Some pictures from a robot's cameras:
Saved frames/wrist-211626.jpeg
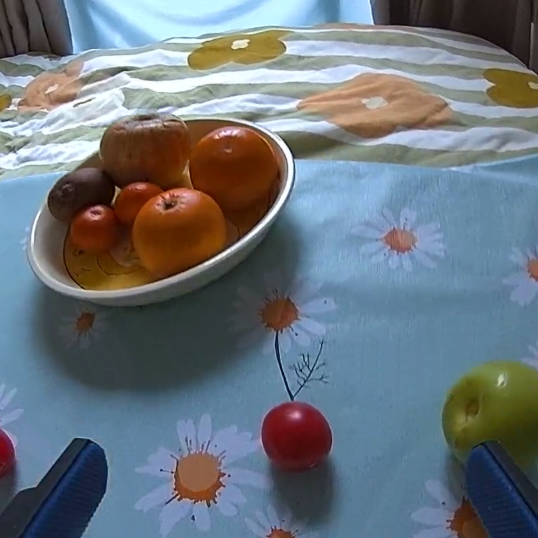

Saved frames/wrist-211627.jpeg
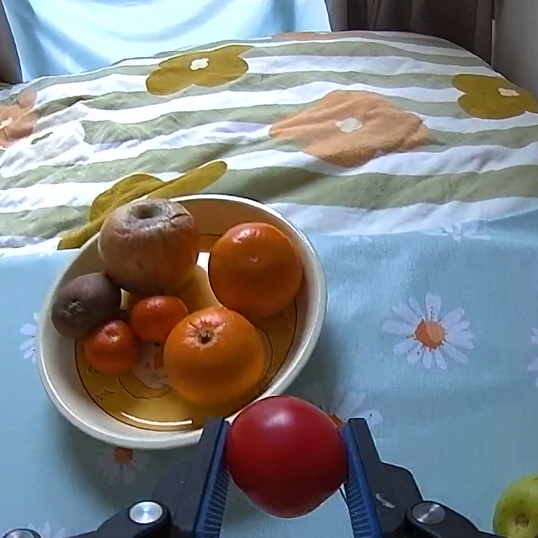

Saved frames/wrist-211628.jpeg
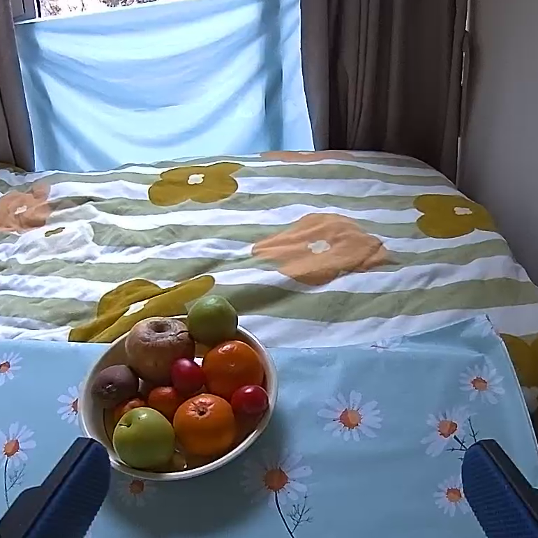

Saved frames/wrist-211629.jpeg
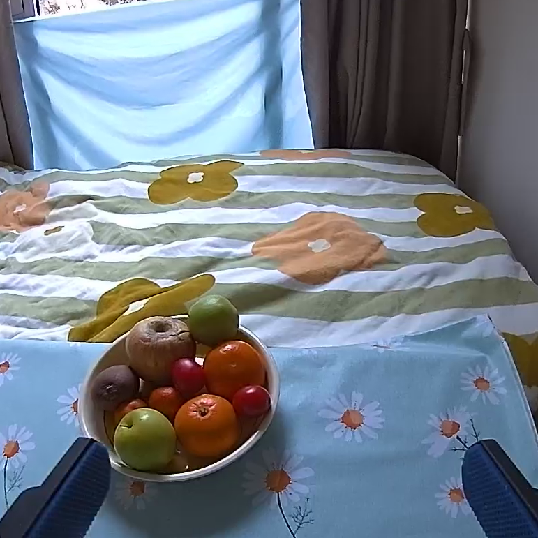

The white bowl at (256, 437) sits 0.360 meters from the camera.
